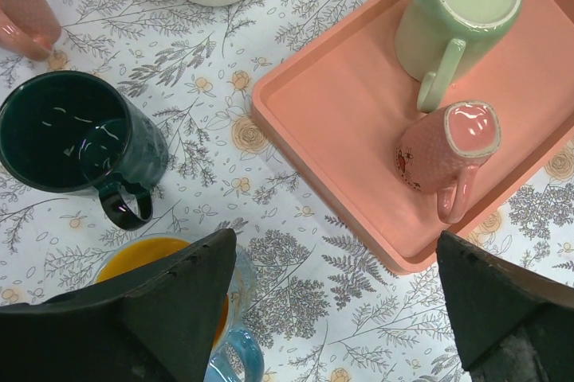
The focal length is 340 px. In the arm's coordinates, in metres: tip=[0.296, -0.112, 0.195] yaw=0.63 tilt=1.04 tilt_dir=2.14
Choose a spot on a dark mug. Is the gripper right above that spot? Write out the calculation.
Dark mug: at (82, 142)
Spot straight below the gripper: (318, 245)
Error right in the picture ≈ -0.214 m
Error up in the picture ≈ 0.090 m
Picture right, in the arm's axes = (cos(yaw), sin(yaw)) = (cos(0.63), sin(0.63)) = (0.808, 0.589)
Picture up, in the arm's axes = (-sin(yaw), cos(yaw)) = (-0.589, 0.808)
Move = error right * picture right + error up * picture up = -0.214 * (0.808, 0.589) + 0.090 * (-0.589, 0.808) = (-0.226, -0.053) m
Goal = tip + move = (0.296, -0.112) + (-0.226, -0.053) = (0.070, -0.165) m
Distance to move = sqrt((-0.226)^2 + (-0.053)^2) = 0.232 m
Lined up (within 0.02 m)? 0.232 >= 0.02, so no
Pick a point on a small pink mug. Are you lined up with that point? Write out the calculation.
Small pink mug: at (450, 141)
Spot straight below the gripper: (318, 245)
Error right in the picture ≈ 0.090 m
Error up in the picture ≈ 0.071 m
Picture right, in the arm's axes = (cos(yaw), sin(yaw)) = (cos(0.63), sin(0.63)) = (0.808, 0.589)
Picture up, in the arm's axes = (-sin(yaw), cos(yaw)) = (-0.589, 0.808)
Move = error right * picture right + error up * picture up = 0.090 * (0.808, 0.589) + 0.071 * (-0.589, 0.808) = (0.031, 0.110) m
Goal = tip + move = (0.296, -0.112) + (0.031, 0.110) = (0.327, -0.002) m
Distance to move = sqrt(0.031^2 + 0.110^2) = 0.114 m
Lined up (within 0.02 m)? 0.114 >= 0.02, so no
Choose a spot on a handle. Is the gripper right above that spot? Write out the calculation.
Handle: at (437, 81)
Spot straight below the gripper: (318, 245)
Error right in the picture ≈ 0.096 m
Error up in the picture ≈ 0.135 m
Picture right, in the arm's axes = (cos(yaw), sin(yaw)) = (cos(0.63), sin(0.63)) = (0.808, 0.589)
Picture up, in the arm's axes = (-sin(yaw), cos(yaw)) = (-0.589, 0.808)
Move = error right * picture right + error up * picture up = 0.096 * (0.808, 0.589) + 0.135 * (-0.589, 0.808) = (-0.002, 0.166) m
Goal = tip + move = (0.296, -0.112) + (-0.002, 0.166) = (0.294, 0.054) m
Distance to move = sqrt((-0.002)^2 + 0.166^2) = 0.166 m
Lined up (within 0.02 m)? 0.166 >= 0.02, so no
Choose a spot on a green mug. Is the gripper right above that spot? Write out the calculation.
Green mug: at (450, 29)
Spot straight below the gripper: (318, 245)
Error right in the picture ≈ 0.097 m
Error up in the picture ≈ 0.163 m
Picture right, in the arm's axes = (cos(yaw), sin(yaw)) = (cos(0.63), sin(0.63)) = (0.808, 0.589)
Picture up, in the arm's axes = (-sin(yaw), cos(yaw)) = (-0.589, 0.808)
Move = error right * picture right + error up * picture up = 0.097 * (0.808, 0.589) + 0.163 * (-0.589, 0.808) = (-0.018, 0.189) m
Goal = tip + move = (0.296, -0.112) + (-0.018, 0.189) = (0.278, 0.077) m
Distance to move = sqrt((-0.018)^2 + 0.189^2) = 0.190 m
Lined up (within 0.02 m)? 0.190 >= 0.02, so no
